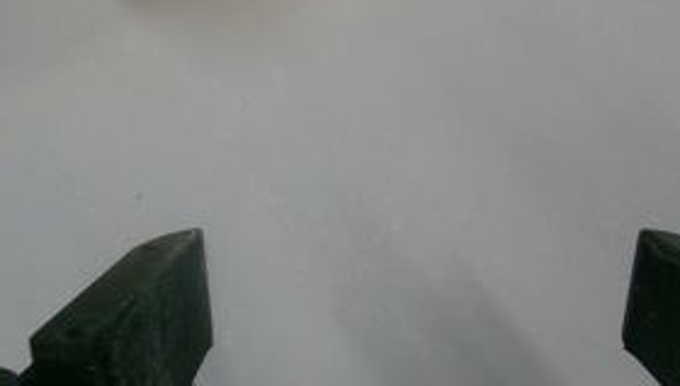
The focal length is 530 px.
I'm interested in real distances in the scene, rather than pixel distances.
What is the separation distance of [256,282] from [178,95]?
0.237ft

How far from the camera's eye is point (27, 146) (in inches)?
7.14

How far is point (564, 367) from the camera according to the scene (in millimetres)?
129

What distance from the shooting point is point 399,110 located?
168 mm

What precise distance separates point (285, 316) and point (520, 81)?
0.10m

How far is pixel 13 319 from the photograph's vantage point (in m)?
0.16

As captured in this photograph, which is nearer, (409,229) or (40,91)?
(409,229)

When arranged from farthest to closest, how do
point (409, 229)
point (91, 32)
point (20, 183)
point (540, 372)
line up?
point (91, 32), point (20, 183), point (409, 229), point (540, 372)

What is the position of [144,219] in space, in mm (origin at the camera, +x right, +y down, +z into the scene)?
(-59, 8, 164)

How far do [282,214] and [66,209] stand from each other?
0.07m

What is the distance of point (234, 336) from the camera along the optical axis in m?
0.14

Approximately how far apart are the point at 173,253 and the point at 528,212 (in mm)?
102

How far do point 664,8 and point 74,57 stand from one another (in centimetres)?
20.3

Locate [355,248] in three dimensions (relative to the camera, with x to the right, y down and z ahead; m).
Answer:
(0.005, 0.016, 0.151)

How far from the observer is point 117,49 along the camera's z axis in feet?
0.64

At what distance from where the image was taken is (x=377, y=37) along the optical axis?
182 millimetres

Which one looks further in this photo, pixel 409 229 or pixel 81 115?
pixel 81 115

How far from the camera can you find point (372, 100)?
6.73 inches

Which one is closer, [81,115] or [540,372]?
[540,372]

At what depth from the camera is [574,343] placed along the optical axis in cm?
13.1

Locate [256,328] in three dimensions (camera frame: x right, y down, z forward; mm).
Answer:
(-23, 37, 145)

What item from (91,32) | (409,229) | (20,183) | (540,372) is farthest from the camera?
(91,32)

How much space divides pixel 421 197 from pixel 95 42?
0.13 m
